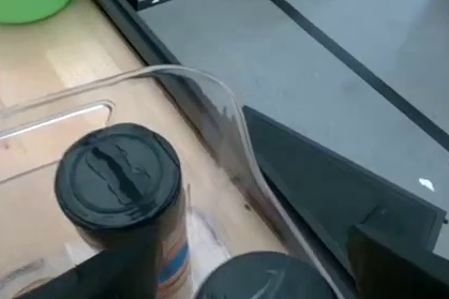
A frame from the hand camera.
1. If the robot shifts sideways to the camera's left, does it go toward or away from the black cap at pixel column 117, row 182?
toward
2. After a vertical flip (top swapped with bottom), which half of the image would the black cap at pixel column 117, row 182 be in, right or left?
left
